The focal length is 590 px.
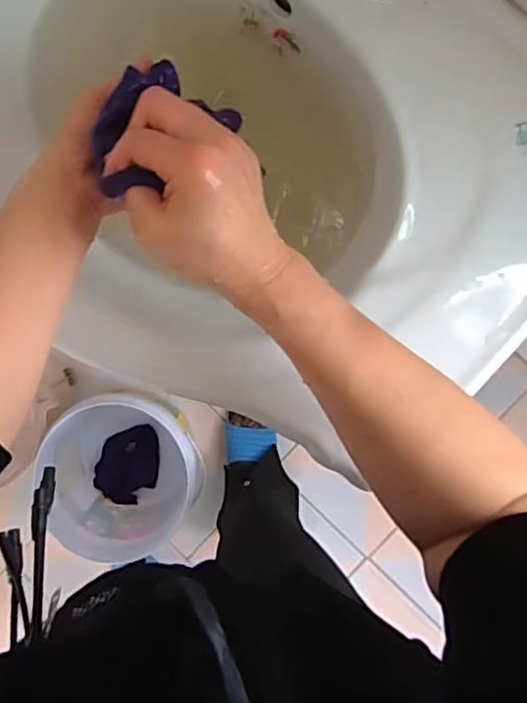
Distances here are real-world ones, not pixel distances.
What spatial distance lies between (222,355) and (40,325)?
0.151 metres

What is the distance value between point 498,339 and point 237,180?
24.1cm

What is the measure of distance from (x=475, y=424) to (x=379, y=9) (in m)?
0.312

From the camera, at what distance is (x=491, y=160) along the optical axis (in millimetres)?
432

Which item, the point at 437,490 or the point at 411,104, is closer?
the point at 437,490

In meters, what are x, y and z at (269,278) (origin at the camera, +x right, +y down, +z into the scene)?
(0.003, -0.039, 0.306)

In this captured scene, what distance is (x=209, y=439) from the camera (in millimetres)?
1198

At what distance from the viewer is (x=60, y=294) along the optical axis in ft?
1.098

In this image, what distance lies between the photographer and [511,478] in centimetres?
31.6

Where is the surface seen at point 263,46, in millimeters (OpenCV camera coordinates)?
(1, -258, 470)

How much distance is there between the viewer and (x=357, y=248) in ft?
1.496

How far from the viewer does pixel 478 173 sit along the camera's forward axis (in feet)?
1.419

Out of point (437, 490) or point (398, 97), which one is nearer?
point (437, 490)

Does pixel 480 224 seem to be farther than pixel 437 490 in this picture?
Yes

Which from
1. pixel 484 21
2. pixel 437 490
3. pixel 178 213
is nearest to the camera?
pixel 178 213

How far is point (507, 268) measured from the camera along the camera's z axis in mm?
439

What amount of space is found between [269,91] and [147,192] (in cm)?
22.9

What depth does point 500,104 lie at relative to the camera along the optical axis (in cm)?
43.0

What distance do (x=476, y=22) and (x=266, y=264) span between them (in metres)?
0.279

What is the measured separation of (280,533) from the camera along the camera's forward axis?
74.3 cm

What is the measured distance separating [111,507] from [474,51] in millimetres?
981

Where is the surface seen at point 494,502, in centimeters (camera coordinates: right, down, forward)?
(10.8, 6.9, 30.7)

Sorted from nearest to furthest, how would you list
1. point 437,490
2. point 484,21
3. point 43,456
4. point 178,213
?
1. point 178,213
2. point 437,490
3. point 484,21
4. point 43,456
